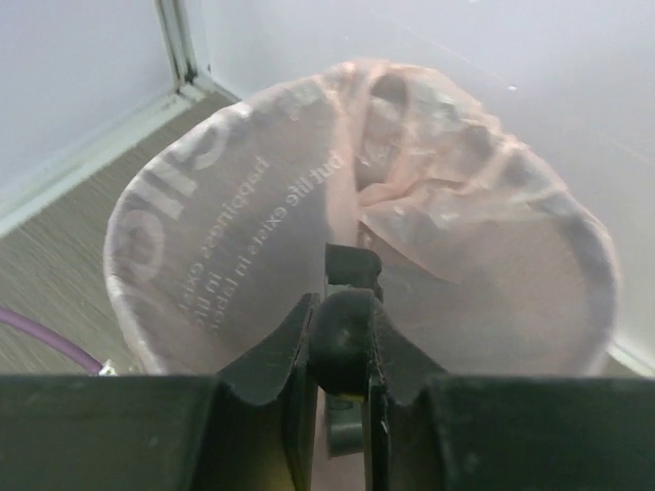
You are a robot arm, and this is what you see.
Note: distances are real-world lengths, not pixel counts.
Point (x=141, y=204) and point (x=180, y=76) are 22.9 inches apart.
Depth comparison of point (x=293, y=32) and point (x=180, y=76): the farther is point (x=180, y=76).
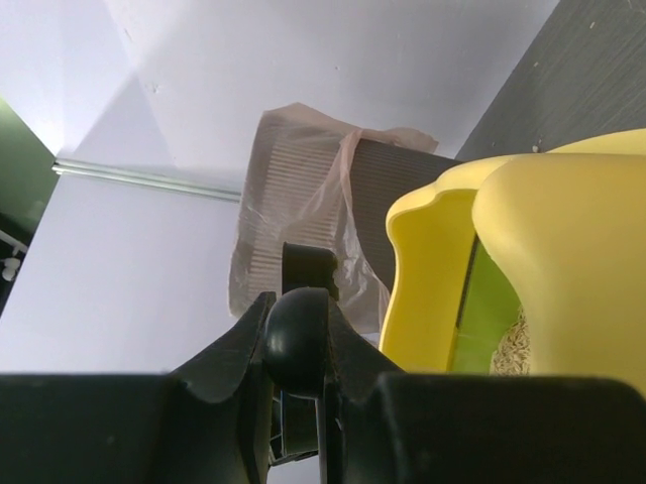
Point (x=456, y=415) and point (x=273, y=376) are 3.0 inches apart.
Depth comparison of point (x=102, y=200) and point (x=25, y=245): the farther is point (x=25, y=245).
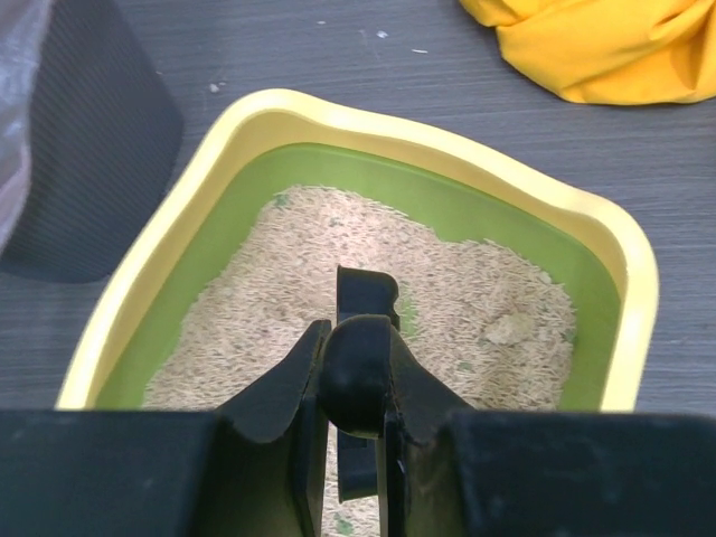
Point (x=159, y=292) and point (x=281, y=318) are 3.3 inches apart.
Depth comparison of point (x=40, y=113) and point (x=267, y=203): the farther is point (x=267, y=203).
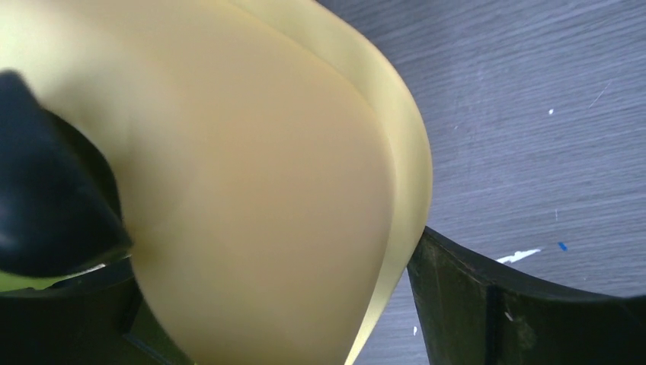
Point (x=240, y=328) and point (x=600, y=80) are 7.9 inches apart.
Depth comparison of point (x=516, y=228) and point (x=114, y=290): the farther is point (x=516, y=228).
